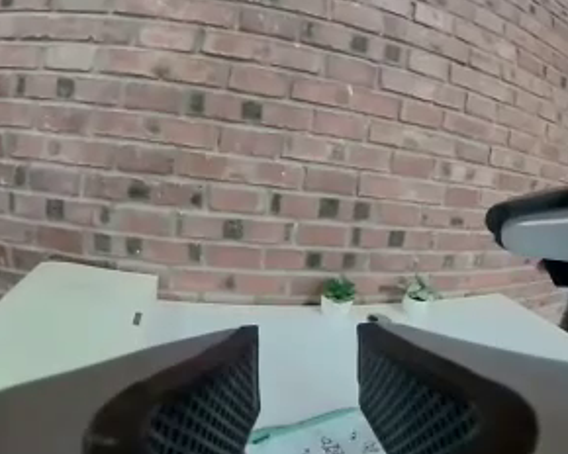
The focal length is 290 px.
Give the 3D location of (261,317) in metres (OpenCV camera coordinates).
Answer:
(-0.048, 0.190, 0.615)

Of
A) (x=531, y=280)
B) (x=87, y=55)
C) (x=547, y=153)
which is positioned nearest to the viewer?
(x=87, y=55)

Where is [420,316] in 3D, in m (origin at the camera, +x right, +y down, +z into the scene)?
(0.322, 0.222, 0.666)

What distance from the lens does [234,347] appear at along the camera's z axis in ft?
0.303

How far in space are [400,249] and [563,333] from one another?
0.499 metres

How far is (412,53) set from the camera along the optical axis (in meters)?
0.551

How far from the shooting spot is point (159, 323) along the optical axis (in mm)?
542

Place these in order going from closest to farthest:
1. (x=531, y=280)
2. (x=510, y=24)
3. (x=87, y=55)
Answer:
(x=87, y=55) < (x=510, y=24) < (x=531, y=280)

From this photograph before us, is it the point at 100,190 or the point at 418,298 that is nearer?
the point at 100,190

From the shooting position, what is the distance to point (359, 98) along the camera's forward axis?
1.853ft

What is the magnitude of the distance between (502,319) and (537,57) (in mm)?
768

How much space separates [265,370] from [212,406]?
42.9 centimetres

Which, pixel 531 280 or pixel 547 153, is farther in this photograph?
pixel 531 280

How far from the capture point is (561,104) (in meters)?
0.666

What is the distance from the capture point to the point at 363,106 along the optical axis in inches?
22.47

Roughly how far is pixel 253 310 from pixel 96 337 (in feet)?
1.062

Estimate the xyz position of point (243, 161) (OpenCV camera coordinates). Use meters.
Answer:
(-0.079, -0.127, 0.566)

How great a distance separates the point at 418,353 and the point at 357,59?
61.2 cm

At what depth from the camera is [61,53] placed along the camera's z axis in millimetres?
445

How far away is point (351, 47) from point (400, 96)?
0.154 metres

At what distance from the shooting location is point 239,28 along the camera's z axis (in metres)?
0.486

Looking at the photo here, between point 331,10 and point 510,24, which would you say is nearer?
point 331,10

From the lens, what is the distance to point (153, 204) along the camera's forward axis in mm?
562
